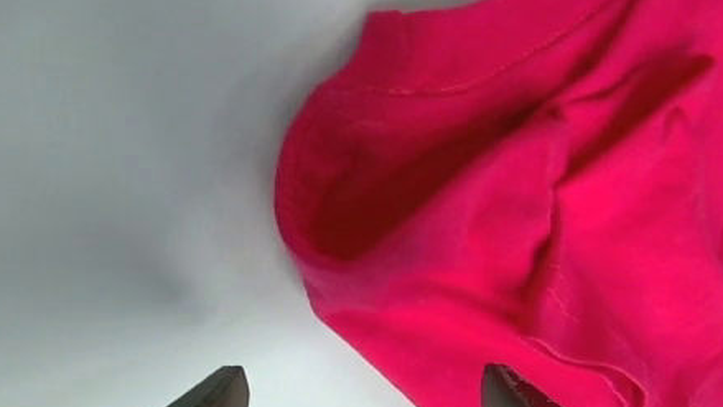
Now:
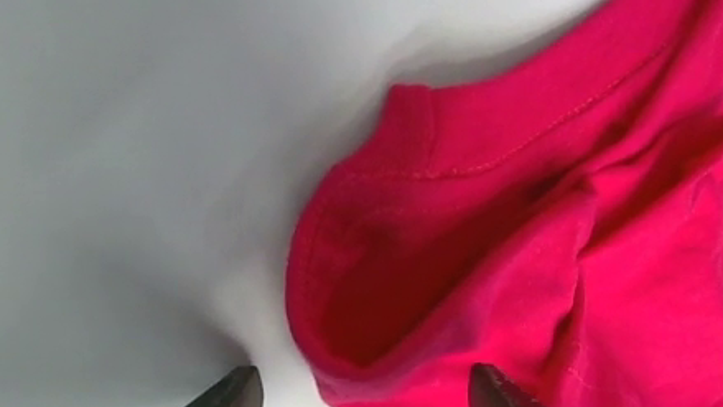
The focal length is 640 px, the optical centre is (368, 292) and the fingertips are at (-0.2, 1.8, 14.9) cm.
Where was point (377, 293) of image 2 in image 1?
[359, 203]
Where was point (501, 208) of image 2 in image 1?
[476, 131]
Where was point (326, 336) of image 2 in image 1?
[314, 241]
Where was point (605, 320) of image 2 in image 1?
[586, 253]
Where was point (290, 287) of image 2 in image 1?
[279, 193]
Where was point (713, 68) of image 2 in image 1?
[679, 8]
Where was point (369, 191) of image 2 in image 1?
[349, 106]
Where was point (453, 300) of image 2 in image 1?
[432, 216]
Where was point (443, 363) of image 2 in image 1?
[427, 280]
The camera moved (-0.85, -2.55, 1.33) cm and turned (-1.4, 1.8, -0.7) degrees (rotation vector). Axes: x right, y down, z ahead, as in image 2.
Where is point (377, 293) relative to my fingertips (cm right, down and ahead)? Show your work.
Same point in image 1: (359, 203)
Lens distortion: small
Without the rotation = (359, 203) rotated by (1.4, -1.8, 0.7) degrees = (340, 187)
Parallax in y = 187 − 293 = -106 px
Pixels from centre = 187 − 292 = -105 px
Depth = (focal length × move down − pixels from centre × move ahead) / parallax = (640 × (-2.55) − (-105) × 1.33) / (-106) = (-1632 − (-139.65)) / (-106) = -1492.35 / (-106) = 14.1 cm
Right of the camera = (x − centre x) × depth / focal length = (377 − 368) × 14.1 / 640 = 0.2 cm
Down from the camera = (y − centre y) × depth / focal length = (293 − 292) × 14.1 / 640 = 0.0 cm
Offset = (right, down, depth) − fingertips = (0.2, 0.0, 14.1) − (-0.2, 1.8, 14.9) = (0.4, -1.8, -0.8) cm
Between the fingers? maybe
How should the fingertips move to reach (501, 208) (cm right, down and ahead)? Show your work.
Same point in image 1: (476, 131)
Lens distortion: small
Without the rotation = (476, 131) rotated by (1.4, -1.8, 0.7) degrees = (458, 116)
Parallax in y = 116 − 208 = -92 px
Pixels from centre = 116 − 292 = -176 px
Depth = (focal length × move down − pixels from centre × move ahead) / parallax = (640 × (-2.55) − (-176) × 1.33) / (-92) = (-1632 − (-234.08)) / (-92) = -1397.92 / (-92) = 15.2 cm
Right of the camera = (x − centre x) × depth / focal length = (501 − 368) × 15.2 / 640 = 3.2 cm
Down from the camera = (y − centre y) × depth / focal length = (208 − 292) × 15.2 / 640 = -2.0 cm
Offset = (right, down, depth) − fingertips = (3.2, -2.0, 15.2) − (-0.2, 1.8, 14.9) = (3.4, -3.8, 0.3) cm
Between the fingers? no
